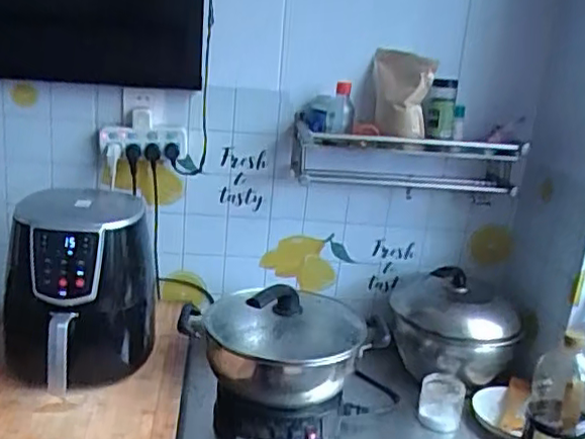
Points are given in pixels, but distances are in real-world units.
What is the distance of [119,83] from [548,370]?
1.087 m

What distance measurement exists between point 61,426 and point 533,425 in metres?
0.844

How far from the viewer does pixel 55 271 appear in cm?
107.5

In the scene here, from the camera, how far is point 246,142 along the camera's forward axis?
1.478 meters

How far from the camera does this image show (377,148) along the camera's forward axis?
1.434 metres

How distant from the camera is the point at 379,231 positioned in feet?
5.159

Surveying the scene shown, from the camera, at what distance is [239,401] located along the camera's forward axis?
1.197m

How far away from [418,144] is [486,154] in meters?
0.164

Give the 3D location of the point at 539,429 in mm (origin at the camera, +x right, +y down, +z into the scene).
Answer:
(441, 375, 1167)

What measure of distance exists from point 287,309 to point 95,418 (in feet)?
1.286

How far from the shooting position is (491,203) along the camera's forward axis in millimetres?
1527

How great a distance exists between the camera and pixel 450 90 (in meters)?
1.431

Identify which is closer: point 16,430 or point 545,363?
point 16,430

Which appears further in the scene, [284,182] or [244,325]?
[284,182]

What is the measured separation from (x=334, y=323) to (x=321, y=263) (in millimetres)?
296

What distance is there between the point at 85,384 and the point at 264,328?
1.144 feet

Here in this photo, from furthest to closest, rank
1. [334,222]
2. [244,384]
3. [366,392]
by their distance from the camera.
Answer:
[334,222] → [366,392] → [244,384]

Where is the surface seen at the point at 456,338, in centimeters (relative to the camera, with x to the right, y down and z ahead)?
(35.6, 25.8, 141.4)

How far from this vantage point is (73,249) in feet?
3.580

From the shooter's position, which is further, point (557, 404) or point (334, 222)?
point (334, 222)

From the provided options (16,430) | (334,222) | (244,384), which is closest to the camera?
(16,430)

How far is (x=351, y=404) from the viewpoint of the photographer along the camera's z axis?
1345mm

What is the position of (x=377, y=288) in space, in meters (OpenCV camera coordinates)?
(0.210, 0.172, 1.606)
